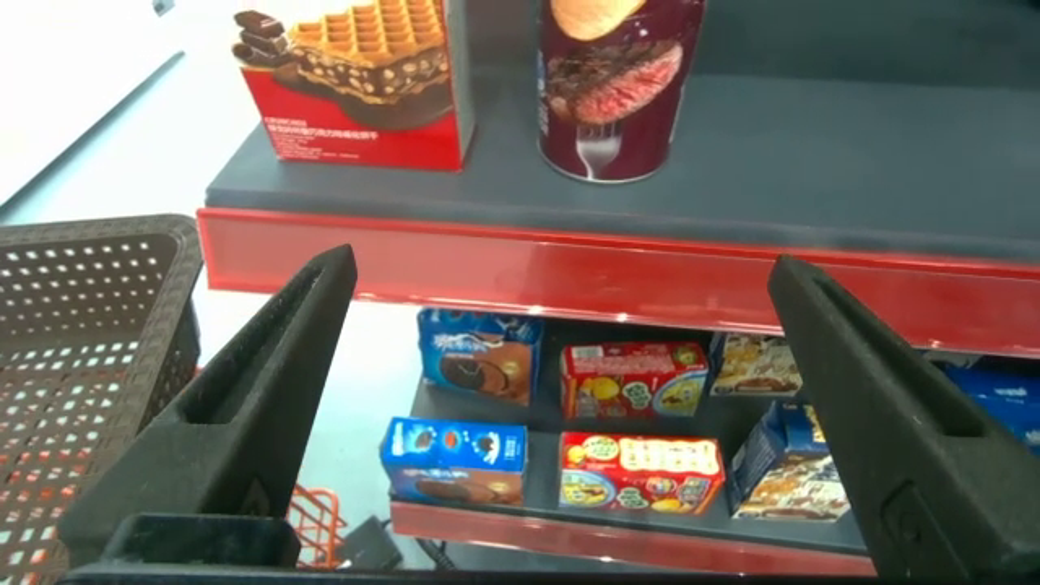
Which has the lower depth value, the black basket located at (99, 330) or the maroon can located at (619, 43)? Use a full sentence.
Of the black basket located at (99, 330) and the maroon can located at (619, 43), the camera is closer to the maroon can.

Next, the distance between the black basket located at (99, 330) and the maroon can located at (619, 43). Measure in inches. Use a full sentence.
In the real scene, the black basket located at (99, 330) and the maroon can located at (619, 43) are separated by 14.2in, point to point.

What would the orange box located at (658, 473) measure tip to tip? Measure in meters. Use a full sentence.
The estimate for the length of the orange box located at (658, 473) is 0.138m.

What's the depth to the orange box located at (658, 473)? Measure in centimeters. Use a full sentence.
The orange box located at (658, 473) sits 46.1cm from the camera.

